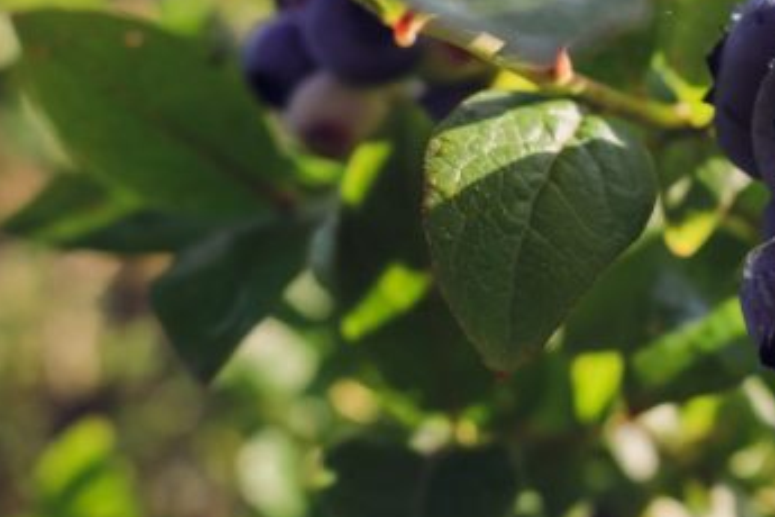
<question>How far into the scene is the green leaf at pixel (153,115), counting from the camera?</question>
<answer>24.3 centimeters</answer>
